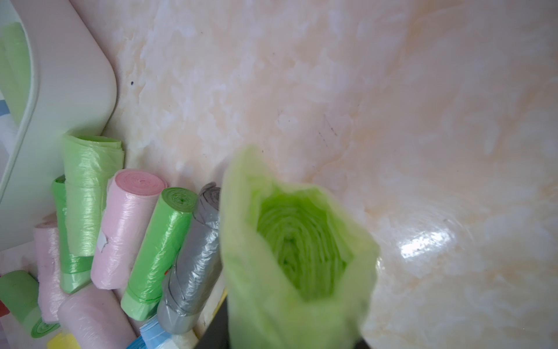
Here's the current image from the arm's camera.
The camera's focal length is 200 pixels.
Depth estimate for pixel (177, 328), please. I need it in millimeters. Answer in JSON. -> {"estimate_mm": 199}
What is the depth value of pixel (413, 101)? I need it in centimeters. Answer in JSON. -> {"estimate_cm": 14.0}
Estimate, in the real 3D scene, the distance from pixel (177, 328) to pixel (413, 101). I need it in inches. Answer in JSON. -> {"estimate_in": 11.2}
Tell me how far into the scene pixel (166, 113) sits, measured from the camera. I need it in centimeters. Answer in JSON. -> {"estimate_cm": 22.5}
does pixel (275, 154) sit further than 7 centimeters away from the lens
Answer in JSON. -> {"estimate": true}
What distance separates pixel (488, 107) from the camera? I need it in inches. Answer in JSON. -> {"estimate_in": 5.0}
